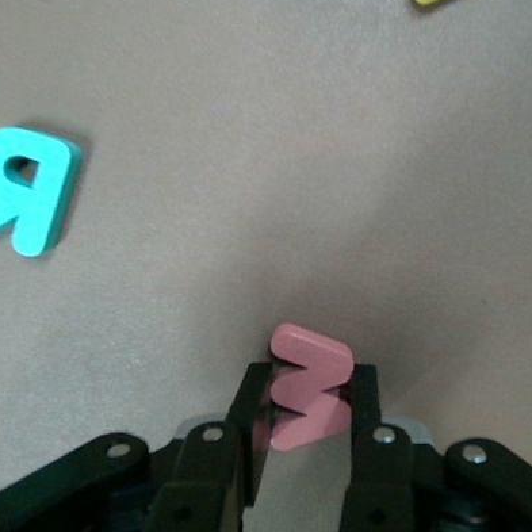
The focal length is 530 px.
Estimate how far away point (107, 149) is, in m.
0.153
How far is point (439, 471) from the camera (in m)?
0.112
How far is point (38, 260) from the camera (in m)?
0.154
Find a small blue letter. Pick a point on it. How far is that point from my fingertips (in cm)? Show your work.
Where the fingertips would meet: pixel (311, 411), depth ≈ 16.4 cm
Small blue letter: pixel (37, 203), depth ≈ 14.7 cm
Forward = object depth - fingertip depth = 14.7 - 16.4 = -1.7 cm
Right of the fingertips ≈ -7.6 cm
Down from the fingertips ≈ -6.5 cm
Straight-line distance = sqrt(forward^2 + right^2 + down^2) = sqrt((-1.7)^2 + (-7.6)^2 + (-6.5)^2) = 10.1 cm
